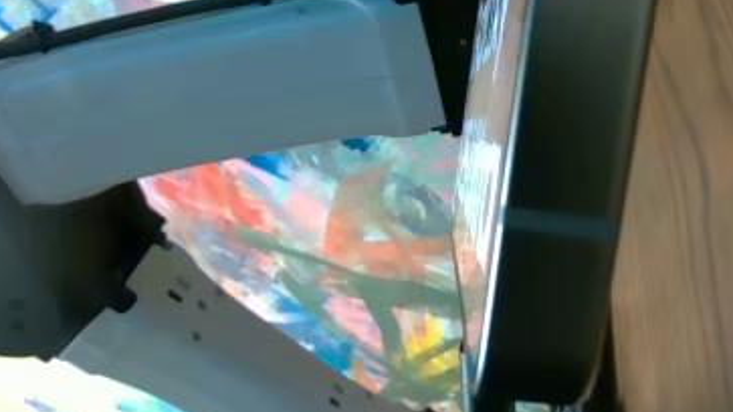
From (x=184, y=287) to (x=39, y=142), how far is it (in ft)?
0.340

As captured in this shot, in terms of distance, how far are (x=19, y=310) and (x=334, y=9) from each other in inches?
7.71

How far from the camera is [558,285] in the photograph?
0.068 m

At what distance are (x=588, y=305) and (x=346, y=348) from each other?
130.9 centimetres

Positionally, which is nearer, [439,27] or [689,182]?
[439,27]

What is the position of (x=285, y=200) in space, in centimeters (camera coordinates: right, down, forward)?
(-12.5, -0.7, 110.1)

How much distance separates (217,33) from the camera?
0.850 feet

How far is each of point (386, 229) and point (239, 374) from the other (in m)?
0.742

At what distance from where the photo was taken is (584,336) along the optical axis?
0.224 ft

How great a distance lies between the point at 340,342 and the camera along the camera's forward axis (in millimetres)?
1338

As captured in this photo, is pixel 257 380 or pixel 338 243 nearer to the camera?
pixel 257 380

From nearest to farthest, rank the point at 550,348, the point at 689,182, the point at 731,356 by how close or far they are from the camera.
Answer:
1. the point at 550,348
2. the point at 731,356
3. the point at 689,182

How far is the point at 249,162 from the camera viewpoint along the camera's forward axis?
106.6 centimetres

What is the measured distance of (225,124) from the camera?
274mm

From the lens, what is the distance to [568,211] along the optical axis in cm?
6.6

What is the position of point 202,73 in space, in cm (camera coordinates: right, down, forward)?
(-6.0, -5.0, 26.4)

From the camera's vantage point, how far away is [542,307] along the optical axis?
69mm

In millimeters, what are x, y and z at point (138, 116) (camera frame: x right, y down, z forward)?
(-88, -35, 276)

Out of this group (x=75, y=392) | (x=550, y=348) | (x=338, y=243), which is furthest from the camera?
(x=75, y=392)

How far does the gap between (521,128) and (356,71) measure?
0.193m

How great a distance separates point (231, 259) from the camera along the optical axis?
48.65 inches

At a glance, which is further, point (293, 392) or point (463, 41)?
point (293, 392)

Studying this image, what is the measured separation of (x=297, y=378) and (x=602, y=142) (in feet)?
1.076
